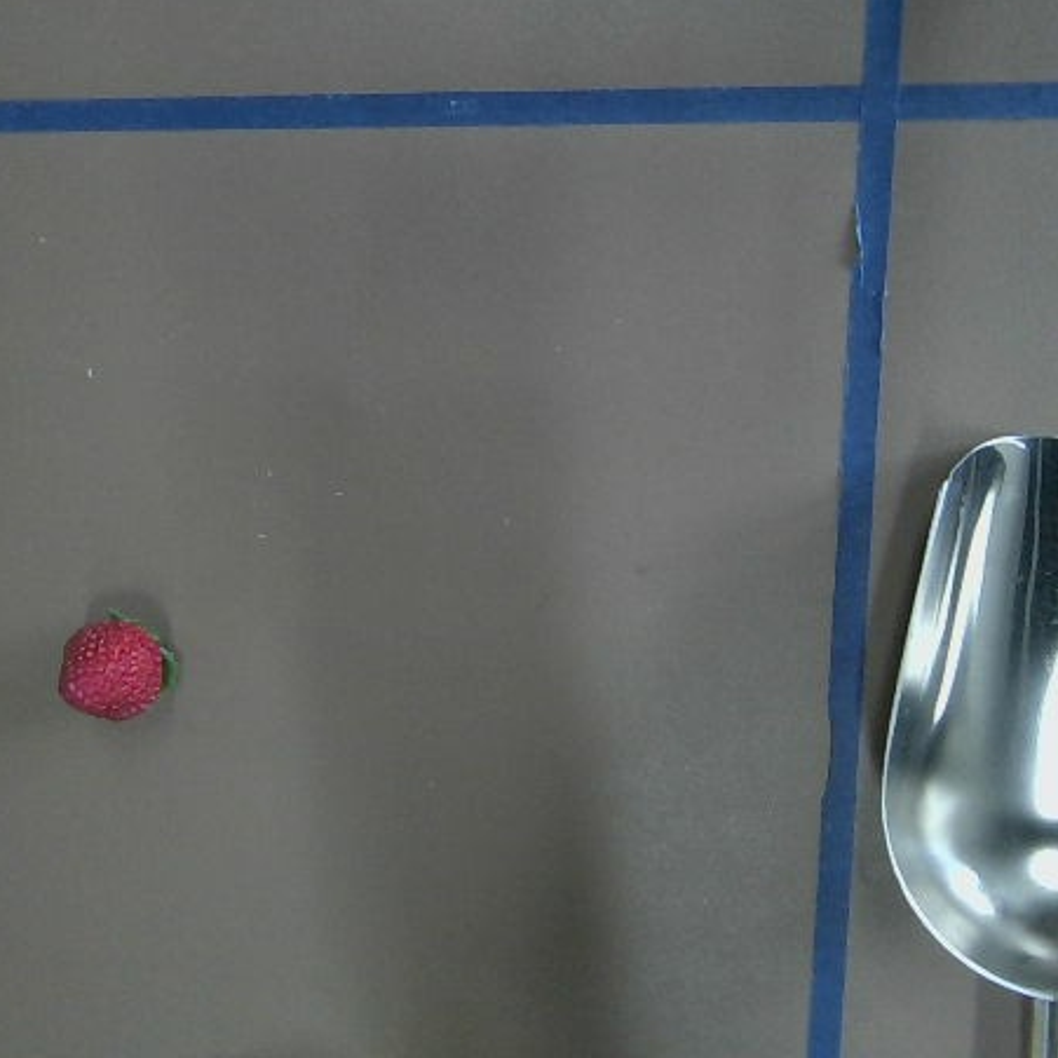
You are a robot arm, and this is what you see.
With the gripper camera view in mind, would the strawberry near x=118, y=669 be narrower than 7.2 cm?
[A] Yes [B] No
A
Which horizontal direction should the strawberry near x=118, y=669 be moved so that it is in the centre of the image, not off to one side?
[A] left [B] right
B
